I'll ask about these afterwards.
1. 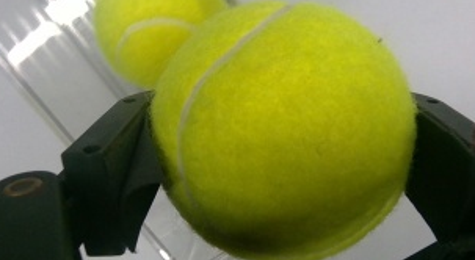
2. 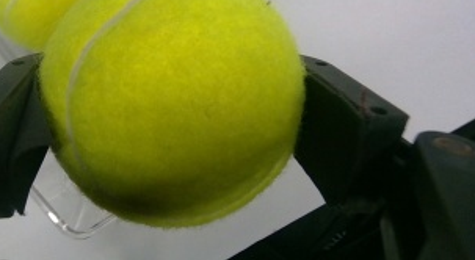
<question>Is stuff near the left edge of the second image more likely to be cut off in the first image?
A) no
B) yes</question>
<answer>A) no</answer>
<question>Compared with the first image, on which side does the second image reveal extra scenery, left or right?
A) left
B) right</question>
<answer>B) right</answer>
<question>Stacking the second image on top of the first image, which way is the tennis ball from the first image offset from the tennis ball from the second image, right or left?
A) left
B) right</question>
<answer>B) right</answer>
